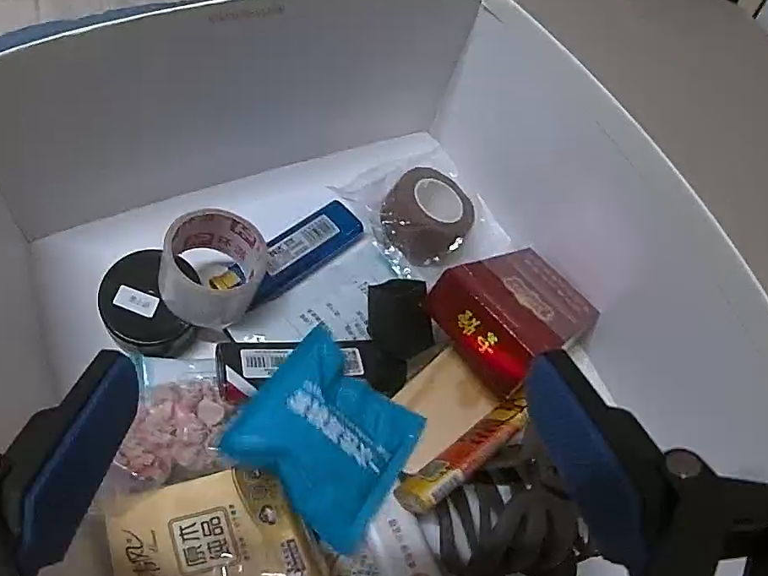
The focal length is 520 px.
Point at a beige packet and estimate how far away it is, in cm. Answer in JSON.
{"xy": [207, 547], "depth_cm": 14.8}
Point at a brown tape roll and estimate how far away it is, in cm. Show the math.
Location: (422, 209)
Opposite edges: (393, 184), (456, 247)
Apparent span = √((456 − 393)² + (247 − 184)²) = 89 px
True span ≈ 4.5 cm
Distance = focal length × true span / apparent span = 520 × 4.5 / 89 = 26.3 cm
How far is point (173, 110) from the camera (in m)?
0.23
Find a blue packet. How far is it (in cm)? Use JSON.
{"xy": [325, 437], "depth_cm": 17.5}
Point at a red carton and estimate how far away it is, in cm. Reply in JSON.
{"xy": [511, 311], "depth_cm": 20.2}
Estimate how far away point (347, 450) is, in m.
0.17
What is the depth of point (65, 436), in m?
0.07
